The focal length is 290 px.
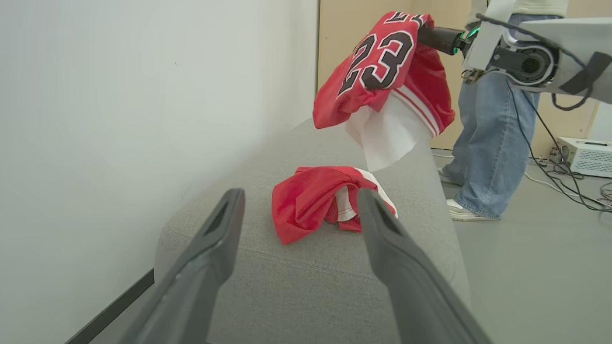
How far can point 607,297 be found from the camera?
793 millimetres

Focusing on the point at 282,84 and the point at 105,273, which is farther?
the point at 282,84

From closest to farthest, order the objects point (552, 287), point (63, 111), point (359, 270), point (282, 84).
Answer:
point (359, 270) → point (63, 111) → point (552, 287) → point (282, 84)

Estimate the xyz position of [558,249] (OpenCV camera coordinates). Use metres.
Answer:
(0.948, 0.290, 1.016)

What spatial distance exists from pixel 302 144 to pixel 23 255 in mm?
702

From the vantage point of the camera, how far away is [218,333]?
523 millimetres

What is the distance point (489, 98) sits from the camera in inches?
38.70

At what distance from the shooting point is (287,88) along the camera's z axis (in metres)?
1.55

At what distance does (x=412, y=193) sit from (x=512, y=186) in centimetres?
75.7

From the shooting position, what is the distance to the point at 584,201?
4.546 ft

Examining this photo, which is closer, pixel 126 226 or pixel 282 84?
pixel 126 226

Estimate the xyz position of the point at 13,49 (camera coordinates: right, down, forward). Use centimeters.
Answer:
(-50.9, -21.5, 46.8)

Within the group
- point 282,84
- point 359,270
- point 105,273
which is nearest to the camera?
point 359,270

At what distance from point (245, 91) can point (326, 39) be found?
1.05 m

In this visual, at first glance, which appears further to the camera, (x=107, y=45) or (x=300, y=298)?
(x=107, y=45)

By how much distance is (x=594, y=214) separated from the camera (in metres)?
1.26

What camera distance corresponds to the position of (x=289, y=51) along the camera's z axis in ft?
4.98

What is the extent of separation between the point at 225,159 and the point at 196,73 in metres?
0.34

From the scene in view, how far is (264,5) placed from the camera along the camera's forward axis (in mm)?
1208

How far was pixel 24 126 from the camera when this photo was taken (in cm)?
50.2

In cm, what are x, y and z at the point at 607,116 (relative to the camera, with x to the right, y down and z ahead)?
(195.5, -36.1, 173.7)

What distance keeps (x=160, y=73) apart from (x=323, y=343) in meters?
0.76

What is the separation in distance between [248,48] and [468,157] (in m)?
0.99
